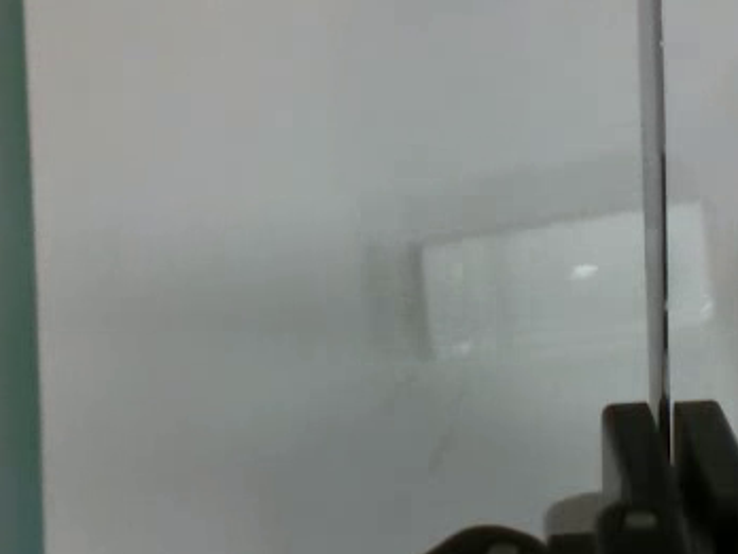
What's the depth to the bare block at (567,283) in cm? No need to be exact. Seen from the camera, the bare block at (567,283) lies at a depth of 33 cm.
Please compute the straight-line distance between the bare block at (567,283) and the spot at (202,170). Report lengths in cm. No need to be exact. From the bare block at (567,283) to the spot at (202,170) it is 11 cm.
How far away does the spot at (202,170) sit from the point where this was shot in cm? No need to be exact. In camera coordinates, the spot at (202,170) has a depth of 37 cm.
depth from camera for the knife at (652,119)
Report lengths in cm. No need to be exact. From the viewpoint of this photo, the knife at (652,119) is 33 cm away.
Work out how far the spot at (728,504) is from the camera's viewpoint. Report lengths in cm. No need to be exact. Along the camera's viewing axis, the spot at (728,504) is 16 cm out.
